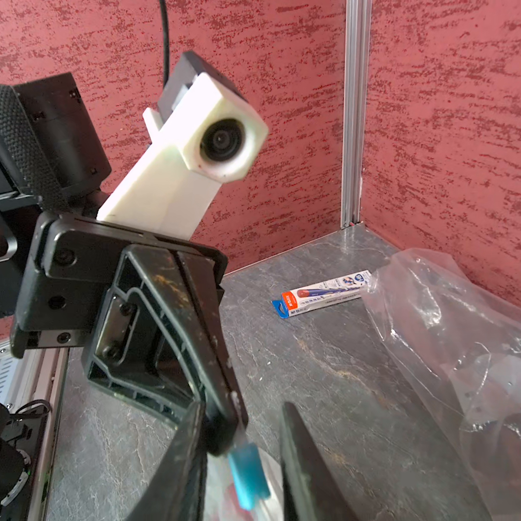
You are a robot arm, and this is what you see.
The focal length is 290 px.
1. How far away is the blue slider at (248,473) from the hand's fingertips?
13 mm
